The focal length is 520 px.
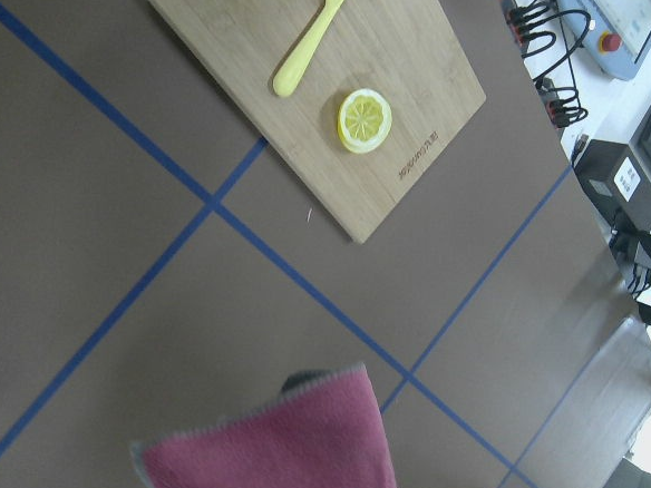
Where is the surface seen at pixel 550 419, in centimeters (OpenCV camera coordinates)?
(42.5, 33.3, 98.4)

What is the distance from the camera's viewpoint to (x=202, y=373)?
559 millimetres

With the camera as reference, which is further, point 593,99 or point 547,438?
point 547,438

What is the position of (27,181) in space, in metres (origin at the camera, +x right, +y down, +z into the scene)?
(-0.242, -0.051, 0.419)

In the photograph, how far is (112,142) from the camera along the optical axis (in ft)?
1.45

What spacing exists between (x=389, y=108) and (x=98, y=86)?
28.0 centimetres

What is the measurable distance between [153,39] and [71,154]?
11.8 cm

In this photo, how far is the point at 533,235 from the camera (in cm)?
79.0

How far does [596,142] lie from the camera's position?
0.96 m

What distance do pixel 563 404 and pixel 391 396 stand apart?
1.502 feet

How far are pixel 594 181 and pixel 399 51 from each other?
1.872ft

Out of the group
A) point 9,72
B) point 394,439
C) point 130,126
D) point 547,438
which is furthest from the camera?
point 547,438

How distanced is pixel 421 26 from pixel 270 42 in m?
0.18

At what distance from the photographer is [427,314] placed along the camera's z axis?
0.72 metres

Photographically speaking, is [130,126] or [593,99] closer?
[130,126]

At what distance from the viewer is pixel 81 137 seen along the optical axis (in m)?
0.43

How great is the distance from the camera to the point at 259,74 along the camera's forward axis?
18.76 inches

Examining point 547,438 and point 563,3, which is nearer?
point 563,3

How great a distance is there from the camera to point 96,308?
1.570 ft

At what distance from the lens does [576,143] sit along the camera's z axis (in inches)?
36.90

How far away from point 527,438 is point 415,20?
0.78 metres

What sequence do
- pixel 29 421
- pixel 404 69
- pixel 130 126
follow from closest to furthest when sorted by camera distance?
pixel 130 126
pixel 29 421
pixel 404 69

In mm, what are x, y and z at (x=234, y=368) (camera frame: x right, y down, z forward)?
(-101, 138, 578)
